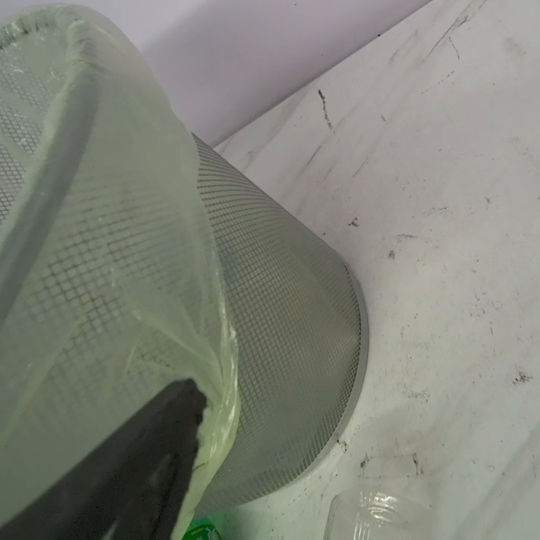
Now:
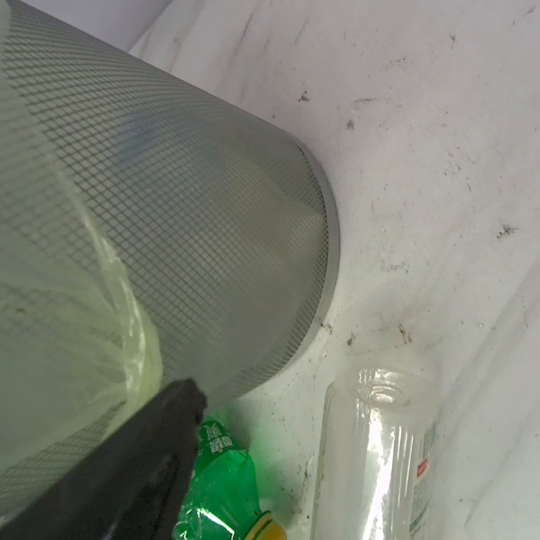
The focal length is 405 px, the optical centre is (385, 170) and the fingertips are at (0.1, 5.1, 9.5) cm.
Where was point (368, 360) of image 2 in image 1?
[378, 486]
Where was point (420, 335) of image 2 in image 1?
[433, 468]
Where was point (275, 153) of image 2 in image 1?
[329, 269]
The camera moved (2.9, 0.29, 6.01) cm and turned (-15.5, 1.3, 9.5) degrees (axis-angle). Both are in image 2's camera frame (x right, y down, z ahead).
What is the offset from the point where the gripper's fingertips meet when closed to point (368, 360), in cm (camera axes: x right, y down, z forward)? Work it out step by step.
Same point in image 1: (378, 486)
Lens distortion: small, but non-square pixels can throw off triangulation
Depth by eye ≈ 29.3 cm
Right of the camera ≈ -1.2 cm
Down from the camera ≈ 12.8 cm
Offset = (right, down, depth) - fingertips = (-1.2, 12.8, 29.3) - (0.1, 5.1, 9.5) = (-1.3, 7.7, 19.8) cm
If I closed now, would that point be between the fingertips? no
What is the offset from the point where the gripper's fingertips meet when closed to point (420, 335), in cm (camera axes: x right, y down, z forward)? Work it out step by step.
Same point in image 1: (433, 468)
Lens distortion: small, but non-square pixels can throw off triangulation
Depth by eye ≈ 27.9 cm
Right of the camera ≈ 2.5 cm
Down from the camera ≈ 10.6 cm
Offset = (right, down, depth) - fingertips = (2.5, 10.6, 27.9) - (0.1, 5.1, 9.5) = (2.4, 5.5, 18.4) cm
If I closed now, would that point be between the fingertips? no
